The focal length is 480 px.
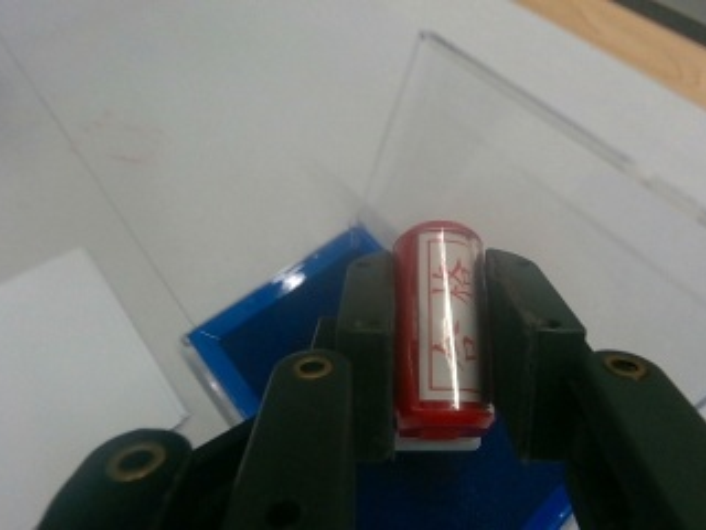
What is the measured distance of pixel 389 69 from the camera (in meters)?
0.30

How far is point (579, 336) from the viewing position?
0.230 ft

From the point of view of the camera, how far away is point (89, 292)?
0.21 meters

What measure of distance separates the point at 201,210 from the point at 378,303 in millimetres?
177

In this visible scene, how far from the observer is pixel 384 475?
15.3 cm

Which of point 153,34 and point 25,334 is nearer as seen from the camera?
point 25,334

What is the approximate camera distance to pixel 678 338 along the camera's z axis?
189 millimetres

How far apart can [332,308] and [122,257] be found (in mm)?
106

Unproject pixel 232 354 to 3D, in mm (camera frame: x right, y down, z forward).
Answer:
(-43, 33, 180)

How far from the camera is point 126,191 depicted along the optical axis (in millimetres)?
250

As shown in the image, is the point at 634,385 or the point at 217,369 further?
the point at 217,369

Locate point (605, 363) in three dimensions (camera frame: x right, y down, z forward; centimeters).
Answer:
(3.7, 1.5, 6.8)

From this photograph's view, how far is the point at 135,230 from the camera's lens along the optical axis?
0.771 ft

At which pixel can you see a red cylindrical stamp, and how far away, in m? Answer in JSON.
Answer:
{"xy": [437, 325], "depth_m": 0.090}

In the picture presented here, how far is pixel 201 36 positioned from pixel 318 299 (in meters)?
0.23

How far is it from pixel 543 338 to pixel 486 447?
100mm

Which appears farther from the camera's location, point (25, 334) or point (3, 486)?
point (25, 334)

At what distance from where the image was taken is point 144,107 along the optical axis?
286 mm
